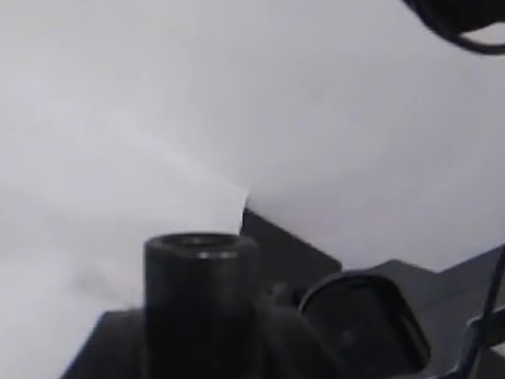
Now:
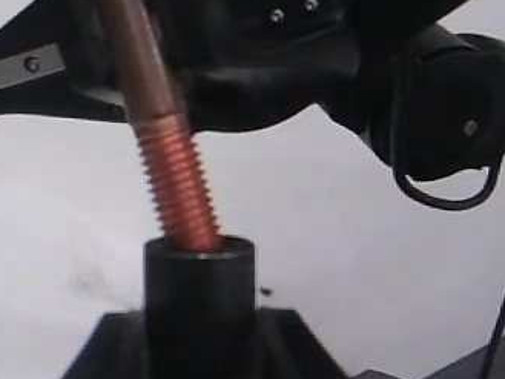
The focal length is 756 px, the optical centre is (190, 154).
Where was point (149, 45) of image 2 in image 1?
moved
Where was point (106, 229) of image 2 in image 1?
[124, 122]
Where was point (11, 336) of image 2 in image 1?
[30, 223]
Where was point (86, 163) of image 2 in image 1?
[104, 53]
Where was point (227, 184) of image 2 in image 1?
[249, 77]
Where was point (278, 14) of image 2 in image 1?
moved
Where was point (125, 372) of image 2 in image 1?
on the gripper
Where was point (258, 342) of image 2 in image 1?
on the gripper
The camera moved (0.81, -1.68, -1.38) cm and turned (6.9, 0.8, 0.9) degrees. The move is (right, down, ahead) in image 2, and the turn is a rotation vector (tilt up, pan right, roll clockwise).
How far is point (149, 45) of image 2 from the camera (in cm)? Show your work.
Match in image 1: it moved, so can't triangulate
Depth by eye ~ 12.5 cm
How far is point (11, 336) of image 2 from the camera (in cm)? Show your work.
Match in image 1: (30, 223)
Lens distortion: small
Corrected for the turn = (30, 223) rotated by (-6.9, -0.8, -0.9) degrees = (18, 319)
Disparity in y = 319 - 336 = -17 px
Pixels from centre = 319 - 154 = 165 px
Depth = (focal length * move down - pixels from centre * move ahead) / disparity = (756 * (-1.68) - 165 * (-1.38)) / (-17) = (-1270.08 - (-227.7)) / (-17) = -1042.38 / (-17) = 61.3 cm
